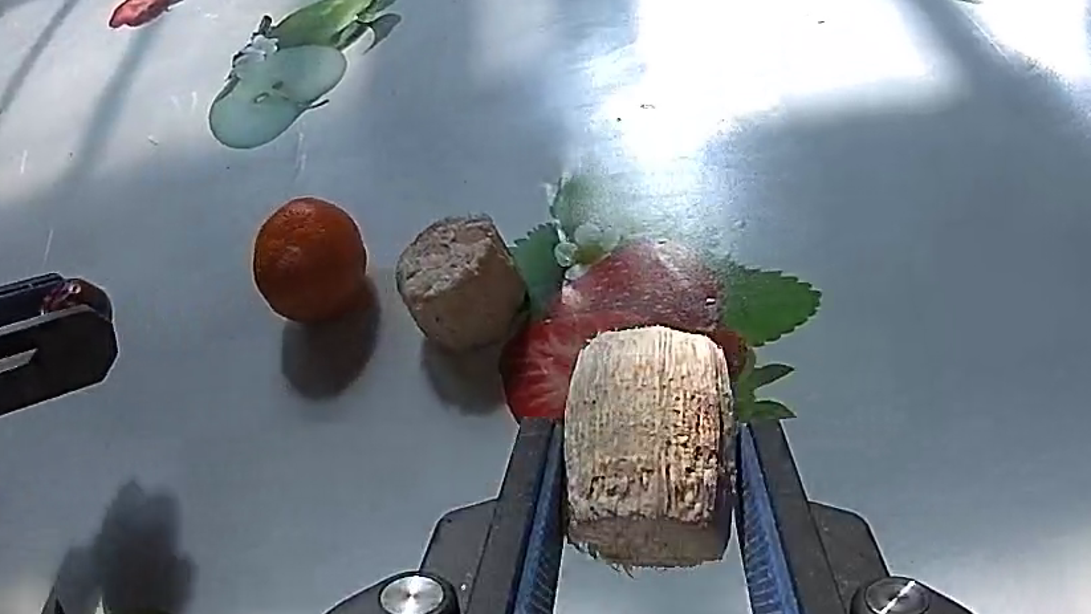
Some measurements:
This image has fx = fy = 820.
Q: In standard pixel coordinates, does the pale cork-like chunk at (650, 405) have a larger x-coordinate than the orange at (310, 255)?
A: Yes
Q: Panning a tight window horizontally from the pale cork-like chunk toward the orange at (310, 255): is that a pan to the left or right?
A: Left
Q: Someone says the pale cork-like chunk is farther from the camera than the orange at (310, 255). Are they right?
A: No
